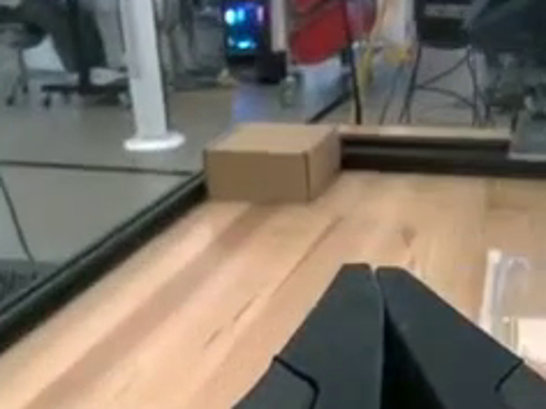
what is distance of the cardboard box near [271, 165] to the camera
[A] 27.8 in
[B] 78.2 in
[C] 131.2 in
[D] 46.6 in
A
